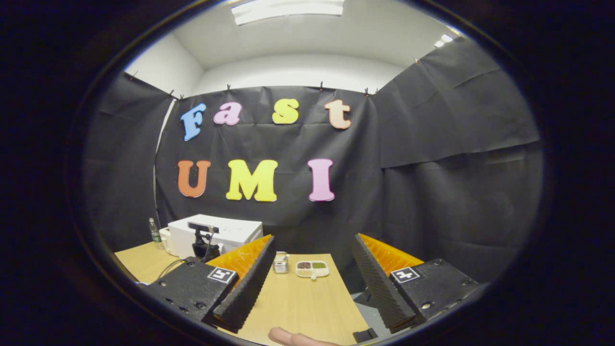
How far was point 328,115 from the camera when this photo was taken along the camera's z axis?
3.482ft

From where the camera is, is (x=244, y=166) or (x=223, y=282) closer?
(x=223, y=282)

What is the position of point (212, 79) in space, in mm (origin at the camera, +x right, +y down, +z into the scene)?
(-1258, -1438, 1316)

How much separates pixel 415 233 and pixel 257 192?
1.011 meters

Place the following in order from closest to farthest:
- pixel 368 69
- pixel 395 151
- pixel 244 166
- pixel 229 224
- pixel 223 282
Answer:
pixel 223 282 → pixel 229 224 → pixel 395 151 → pixel 244 166 → pixel 368 69

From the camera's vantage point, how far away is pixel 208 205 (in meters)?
0.927

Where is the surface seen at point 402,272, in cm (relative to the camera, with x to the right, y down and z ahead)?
(5.7, 6.6, 6.4)

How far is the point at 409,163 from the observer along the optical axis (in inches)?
29.74

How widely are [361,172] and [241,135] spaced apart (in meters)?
0.898

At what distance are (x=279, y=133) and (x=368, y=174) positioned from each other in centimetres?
70.2

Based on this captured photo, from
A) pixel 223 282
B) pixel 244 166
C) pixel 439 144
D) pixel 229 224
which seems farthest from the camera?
pixel 244 166

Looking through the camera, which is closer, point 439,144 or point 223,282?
point 223,282

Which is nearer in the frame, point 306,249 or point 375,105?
point 306,249

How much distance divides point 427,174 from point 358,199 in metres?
0.495

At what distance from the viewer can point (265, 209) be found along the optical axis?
0.965m

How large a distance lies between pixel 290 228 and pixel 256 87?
1.285 meters

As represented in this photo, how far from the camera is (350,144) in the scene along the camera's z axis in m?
1.016

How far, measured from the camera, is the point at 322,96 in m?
1.085

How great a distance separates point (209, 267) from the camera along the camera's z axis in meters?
0.067

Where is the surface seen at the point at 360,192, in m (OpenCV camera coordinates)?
(0.344, 0.124, 0.995)

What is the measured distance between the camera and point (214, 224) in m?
0.660

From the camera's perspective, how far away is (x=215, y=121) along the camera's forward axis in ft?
3.232

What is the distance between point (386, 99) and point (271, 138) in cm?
92.4
